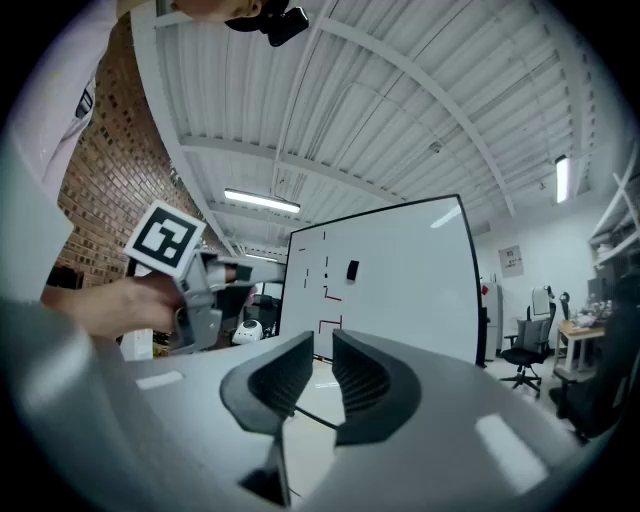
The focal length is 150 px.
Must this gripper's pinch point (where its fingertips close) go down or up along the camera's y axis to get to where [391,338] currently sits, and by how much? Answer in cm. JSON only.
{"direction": "down", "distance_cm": 34.2}

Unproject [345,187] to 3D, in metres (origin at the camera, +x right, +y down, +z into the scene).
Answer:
(0.347, -0.983, 2.074)

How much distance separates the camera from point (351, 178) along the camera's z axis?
2046mm

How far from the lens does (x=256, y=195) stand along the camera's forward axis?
6.732 feet

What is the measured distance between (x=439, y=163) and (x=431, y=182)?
15.40 inches

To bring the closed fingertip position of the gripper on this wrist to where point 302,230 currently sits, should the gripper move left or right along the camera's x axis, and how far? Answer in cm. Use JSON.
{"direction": "left", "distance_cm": 14.7}

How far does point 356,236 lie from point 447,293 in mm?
570

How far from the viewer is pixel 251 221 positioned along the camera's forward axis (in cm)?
351.6

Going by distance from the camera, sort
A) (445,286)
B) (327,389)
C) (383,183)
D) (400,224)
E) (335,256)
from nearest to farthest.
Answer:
(445,286) < (400,224) < (335,256) < (327,389) < (383,183)

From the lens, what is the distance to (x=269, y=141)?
1587 millimetres

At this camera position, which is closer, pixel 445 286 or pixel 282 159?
pixel 445 286

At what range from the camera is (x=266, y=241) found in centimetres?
397.2

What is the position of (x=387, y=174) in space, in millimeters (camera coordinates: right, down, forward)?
(965, -1183, 1964)

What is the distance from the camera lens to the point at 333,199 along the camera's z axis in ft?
8.81

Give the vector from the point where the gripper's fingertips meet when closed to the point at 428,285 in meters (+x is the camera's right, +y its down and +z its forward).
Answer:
(0.497, 0.087, 0.497)

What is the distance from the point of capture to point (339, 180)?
195.3 cm

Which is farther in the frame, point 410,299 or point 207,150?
point 207,150

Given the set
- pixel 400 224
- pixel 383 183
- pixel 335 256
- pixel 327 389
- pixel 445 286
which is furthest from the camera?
pixel 383 183

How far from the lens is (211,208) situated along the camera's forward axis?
2.82 m

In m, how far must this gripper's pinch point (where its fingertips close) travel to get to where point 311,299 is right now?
0.89

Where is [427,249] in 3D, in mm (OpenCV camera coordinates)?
(514, -27, 648)

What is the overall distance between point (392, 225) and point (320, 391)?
1482 millimetres

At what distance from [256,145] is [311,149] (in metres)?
0.72

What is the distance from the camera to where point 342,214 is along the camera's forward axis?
3.14m

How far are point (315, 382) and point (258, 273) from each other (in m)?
1.47

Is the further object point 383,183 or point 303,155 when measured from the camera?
point 383,183

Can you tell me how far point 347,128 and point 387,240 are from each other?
1.47 metres
